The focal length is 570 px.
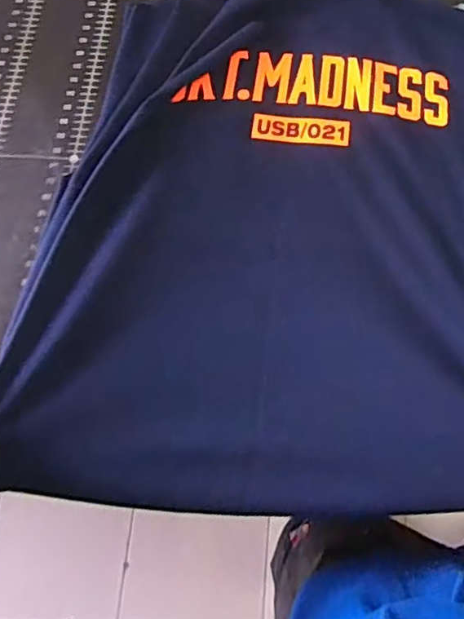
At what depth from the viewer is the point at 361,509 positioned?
1.929 ft

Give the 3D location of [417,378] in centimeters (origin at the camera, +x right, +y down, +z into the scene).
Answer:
(18.7, 6.2, 58.1)

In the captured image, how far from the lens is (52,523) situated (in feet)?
5.238

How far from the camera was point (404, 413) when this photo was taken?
58.2 centimetres

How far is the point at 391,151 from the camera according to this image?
2.112 feet

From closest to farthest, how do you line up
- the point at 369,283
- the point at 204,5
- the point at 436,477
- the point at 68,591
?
1. the point at 436,477
2. the point at 369,283
3. the point at 204,5
4. the point at 68,591

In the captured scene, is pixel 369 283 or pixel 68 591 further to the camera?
pixel 68 591

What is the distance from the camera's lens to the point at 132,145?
672 millimetres

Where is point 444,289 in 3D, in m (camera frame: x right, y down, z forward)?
(0.226, -0.024, 0.592)

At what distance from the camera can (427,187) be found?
62.6 cm

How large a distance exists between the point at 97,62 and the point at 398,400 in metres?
0.554

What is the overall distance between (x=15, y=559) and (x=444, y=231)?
1359 mm

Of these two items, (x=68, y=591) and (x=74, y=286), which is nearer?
(x=74, y=286)

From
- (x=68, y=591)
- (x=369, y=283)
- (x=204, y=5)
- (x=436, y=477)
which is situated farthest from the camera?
(x=68, y=591)

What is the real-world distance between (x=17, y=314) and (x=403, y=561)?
477mm

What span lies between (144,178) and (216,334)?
0.649ft

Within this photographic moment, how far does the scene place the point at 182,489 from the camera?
2.003 feet

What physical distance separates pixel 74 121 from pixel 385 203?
0.406m

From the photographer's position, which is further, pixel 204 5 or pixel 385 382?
pixel 204 5

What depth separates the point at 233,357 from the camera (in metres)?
0.635

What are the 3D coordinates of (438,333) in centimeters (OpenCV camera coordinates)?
(21.2, 2.1, 58.1)

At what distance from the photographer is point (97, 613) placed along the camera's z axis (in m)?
1.563

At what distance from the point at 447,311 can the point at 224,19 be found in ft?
1.534
